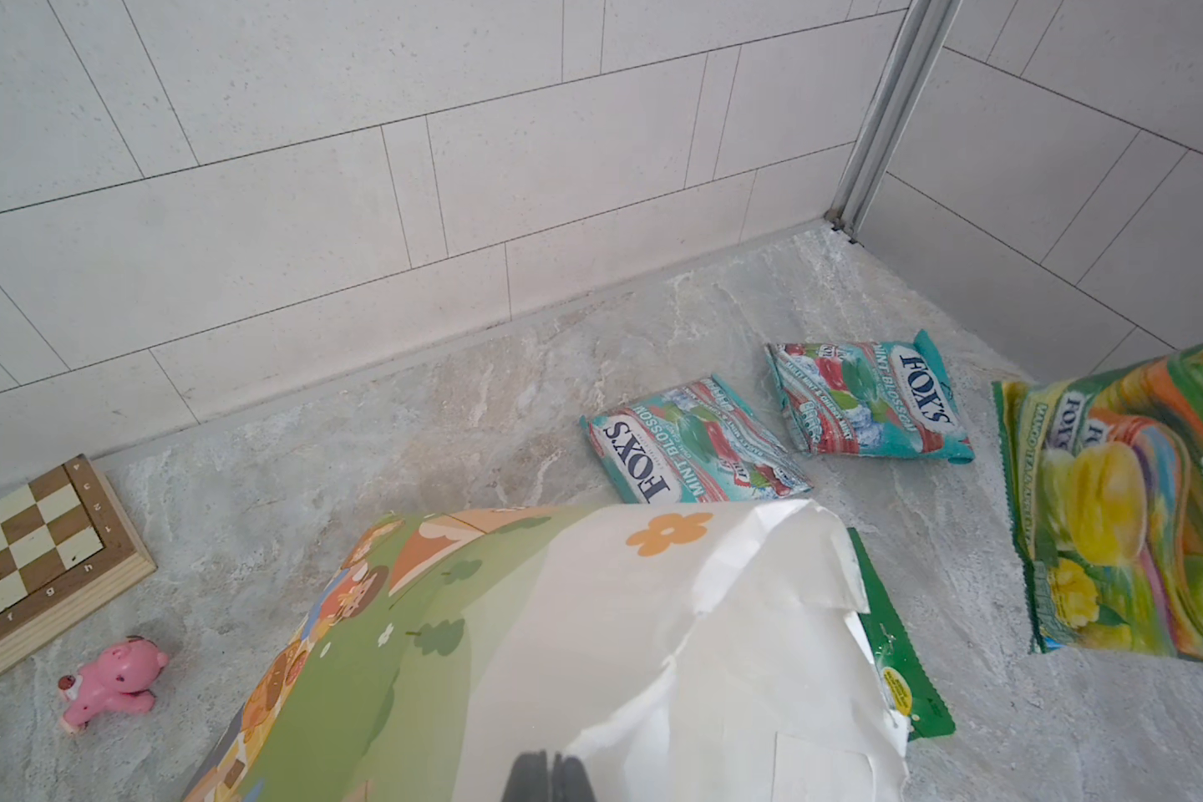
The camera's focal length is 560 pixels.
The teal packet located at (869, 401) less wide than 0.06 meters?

No.

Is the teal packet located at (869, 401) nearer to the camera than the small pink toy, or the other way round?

Going with the small pink toy.

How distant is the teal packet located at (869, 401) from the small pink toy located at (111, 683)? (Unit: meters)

I get 0.590 meters.

